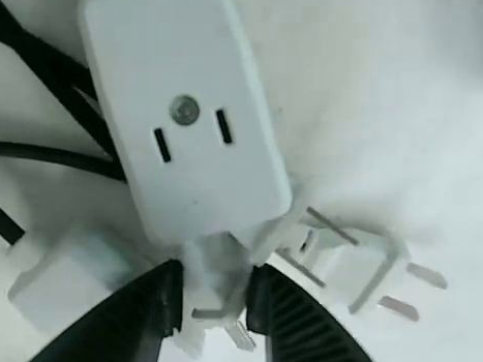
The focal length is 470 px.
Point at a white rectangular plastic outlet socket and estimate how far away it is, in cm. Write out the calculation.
Pixel: (184, 107)
Endpoints: (109, 126), (260, 82)
Size in the image = √((260 − 109)² + (126 − 82)²) = 157 px
Actual size ≈ 3.0 cm
Distance from the camera = focal length × actual size ÷ size in the image = 470 × 3.0 ÷ 157 = 9.0 cm
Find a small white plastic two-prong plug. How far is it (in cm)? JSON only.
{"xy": [216, 302], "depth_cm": 12.4}
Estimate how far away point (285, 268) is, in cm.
13.2
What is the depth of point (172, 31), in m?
0.083
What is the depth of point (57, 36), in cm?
10.6
